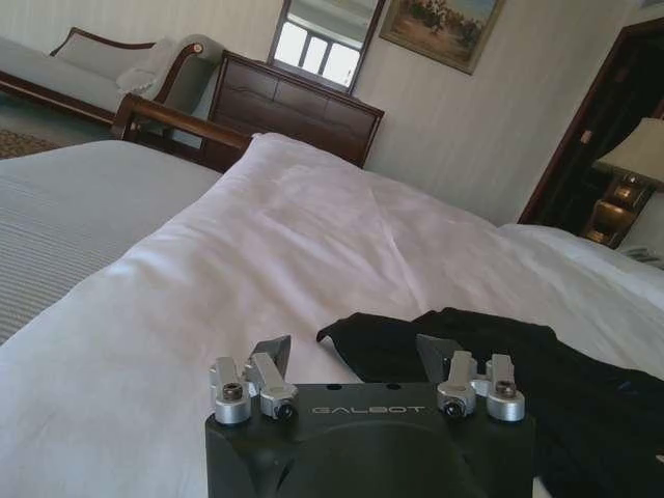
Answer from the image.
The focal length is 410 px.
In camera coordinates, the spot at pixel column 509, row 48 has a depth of 315.2 cm.
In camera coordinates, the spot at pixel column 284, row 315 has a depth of 34.2 cm.
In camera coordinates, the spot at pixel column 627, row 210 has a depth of 226.1 cm.
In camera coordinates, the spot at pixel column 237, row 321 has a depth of 30.6 cm.
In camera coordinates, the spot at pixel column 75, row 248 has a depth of 65.4 cm.
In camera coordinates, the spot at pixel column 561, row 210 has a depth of 343.1 cm.
